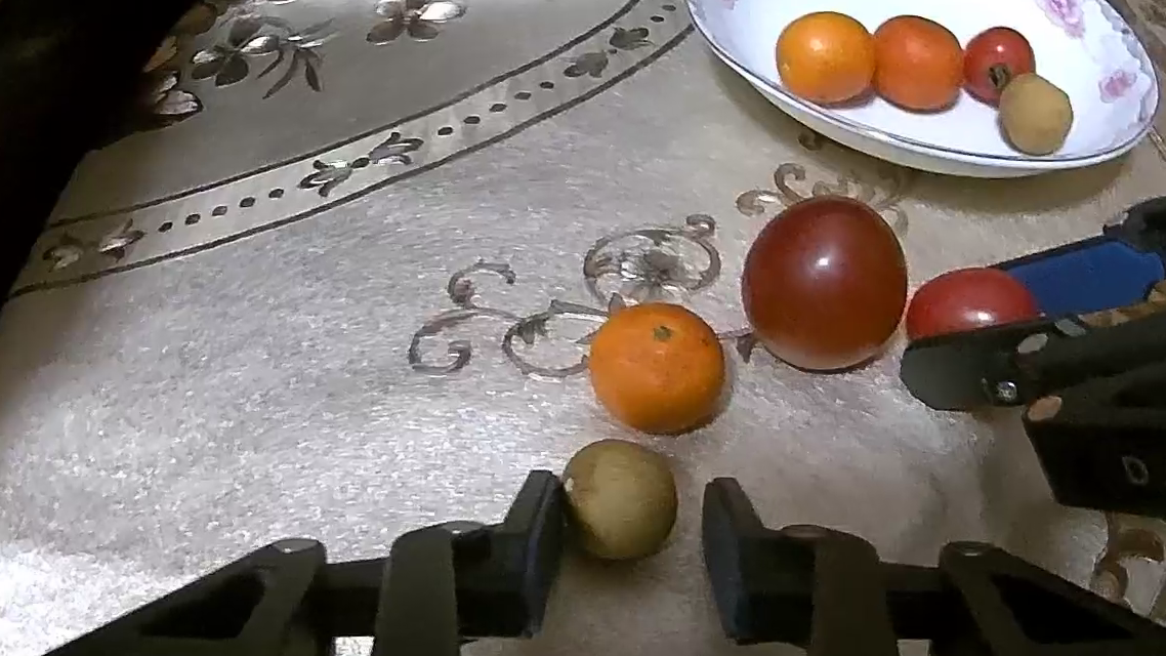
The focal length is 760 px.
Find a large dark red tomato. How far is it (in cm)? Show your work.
Location: (823, 282)
Opposite edges: (824, 197), (824, 370)
Span in the image = 370 - 197 = 173 px
Physical span ~ 4.2 cm
Distance = focal length * physical span / span in the image = 760 * 4.2 / 173 = 18.5 cm
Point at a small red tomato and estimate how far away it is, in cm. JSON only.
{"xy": [999, 55], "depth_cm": 23.7}
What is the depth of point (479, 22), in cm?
29.6
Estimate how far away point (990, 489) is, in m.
0.17
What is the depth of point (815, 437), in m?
0.18
